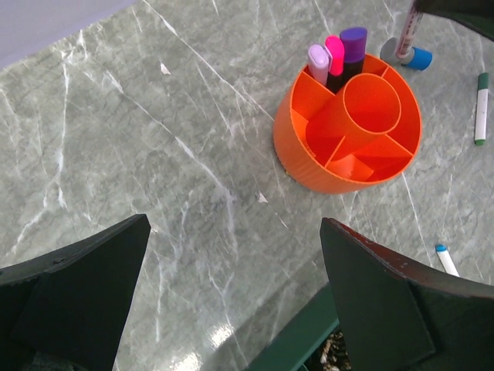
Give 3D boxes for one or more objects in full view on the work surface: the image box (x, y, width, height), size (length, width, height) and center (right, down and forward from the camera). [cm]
1. orange pen holder: [273, 55, 148, 138]; [15.3, 13.3, 11.9]; [11.0, -6.2, 34.5] cm

